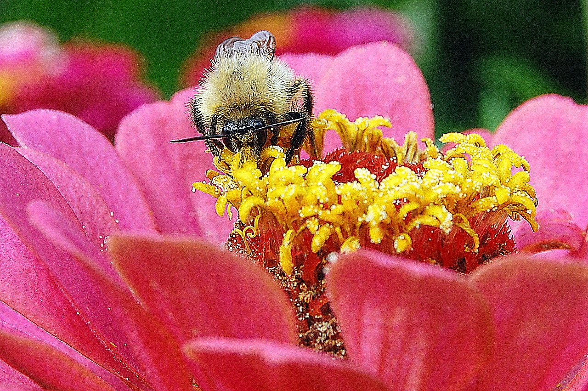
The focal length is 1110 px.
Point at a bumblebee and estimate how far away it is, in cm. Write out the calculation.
Position in the image: (251, 102)
Edges: (216, 48), (294, 155)
Span in pixels = √((294 - 216)² + (155 - 48)²) = 132 px
Actual span ≈ 1.2 cm
Depth = focal length × actual span / span in pixels = 1110 × 1.2 / 132 = 10.1 cm
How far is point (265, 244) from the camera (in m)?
0.098
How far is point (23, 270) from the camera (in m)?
0.095
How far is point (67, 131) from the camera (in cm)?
11.2
